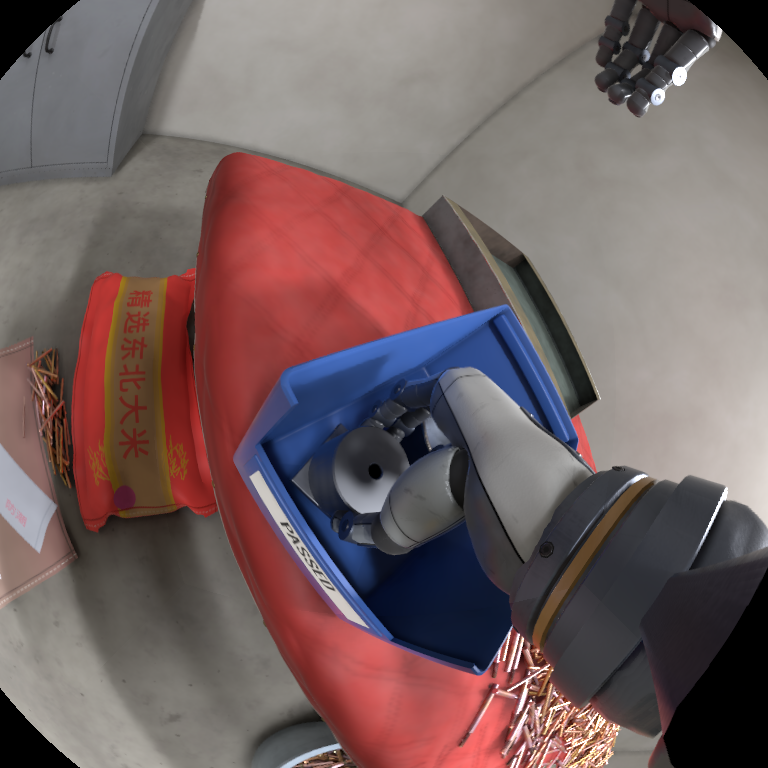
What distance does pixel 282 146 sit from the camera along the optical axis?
1.098m

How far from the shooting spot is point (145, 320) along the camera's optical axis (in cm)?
45.8

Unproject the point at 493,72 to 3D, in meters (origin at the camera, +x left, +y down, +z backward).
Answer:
(-0.575, -1.635, -0.843)

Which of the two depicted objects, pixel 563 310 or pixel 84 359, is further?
pixel 563 310

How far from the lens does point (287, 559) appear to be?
0.555ft

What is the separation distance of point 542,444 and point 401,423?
13.1 cm

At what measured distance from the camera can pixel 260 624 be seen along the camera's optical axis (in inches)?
16.96

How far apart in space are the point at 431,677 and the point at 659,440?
45.58 inches

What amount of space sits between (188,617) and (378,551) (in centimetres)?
51.6

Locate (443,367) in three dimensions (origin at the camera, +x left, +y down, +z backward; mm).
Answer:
(-65, -18, -316)

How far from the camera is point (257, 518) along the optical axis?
17.6 cm

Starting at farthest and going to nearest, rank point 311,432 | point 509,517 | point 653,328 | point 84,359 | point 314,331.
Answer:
1. point 653,328
2. point 84,359
3. point 314,331
4. point 311,432
5. point 509,517

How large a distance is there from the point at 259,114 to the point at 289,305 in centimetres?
142.2

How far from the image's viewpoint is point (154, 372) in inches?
17.55

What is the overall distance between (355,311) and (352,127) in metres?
1.481

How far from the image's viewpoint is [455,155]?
4.474ft

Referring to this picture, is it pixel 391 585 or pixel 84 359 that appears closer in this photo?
pixel 391 585

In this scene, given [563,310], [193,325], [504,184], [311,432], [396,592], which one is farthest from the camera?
[504,184]

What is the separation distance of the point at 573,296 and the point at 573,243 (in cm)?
23.8

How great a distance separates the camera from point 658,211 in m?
0.654

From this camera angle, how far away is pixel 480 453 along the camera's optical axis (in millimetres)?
87

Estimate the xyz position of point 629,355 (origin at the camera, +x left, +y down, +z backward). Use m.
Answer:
(-0.940, -0.109, -0.854)

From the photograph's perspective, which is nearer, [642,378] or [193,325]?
[193,325]
